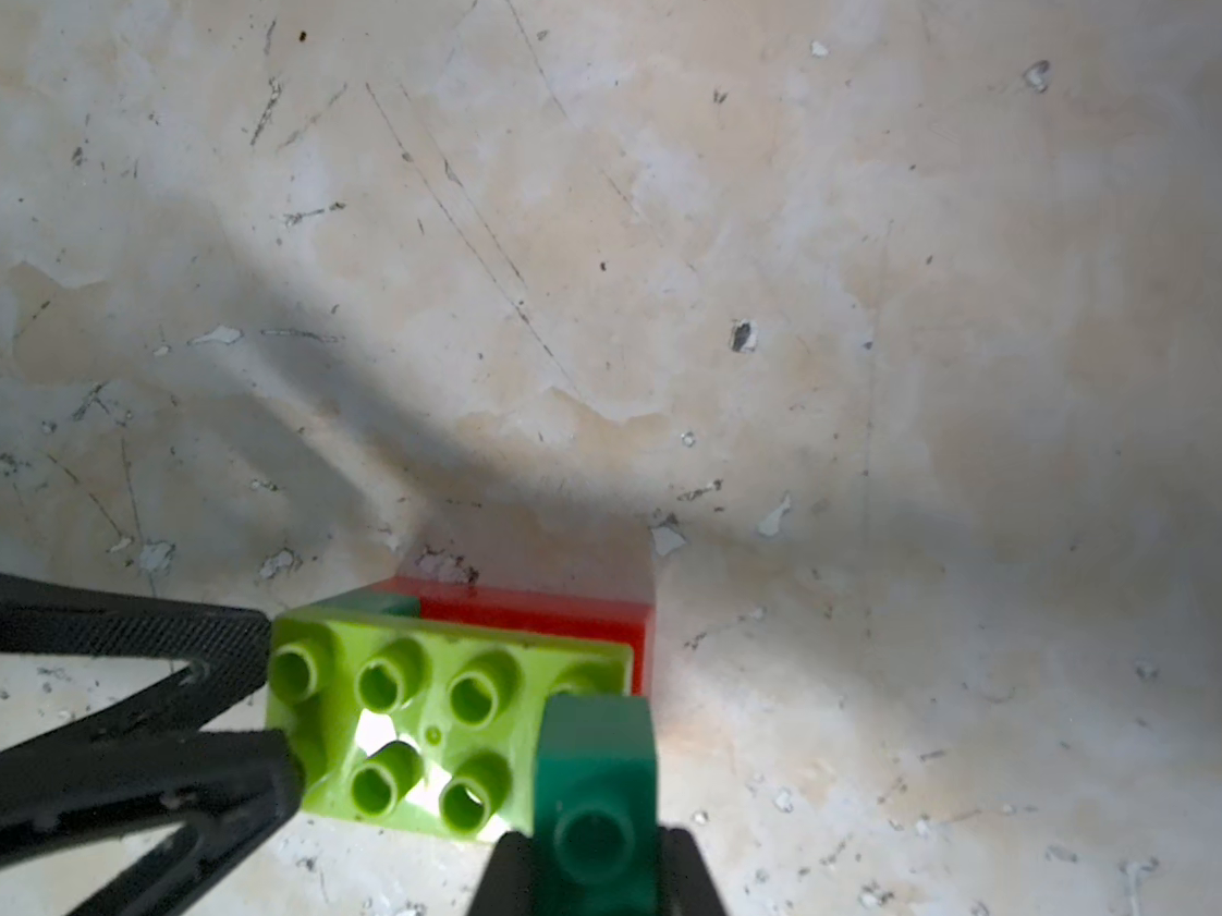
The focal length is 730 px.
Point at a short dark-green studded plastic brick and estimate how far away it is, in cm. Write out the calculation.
Location: (591, 779)
Edge pixels: (538, 859), (658, 859)
Span in pixels = 658 − 538 = 120 px
Physical span ≈ 1.3 cm
Depth = focal length × physical span ÷ span in pixels = 730 × 1.3 ÷ 120 = 7.9 cm
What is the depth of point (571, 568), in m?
0.168
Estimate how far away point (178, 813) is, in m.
0.108
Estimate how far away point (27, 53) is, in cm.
19.7
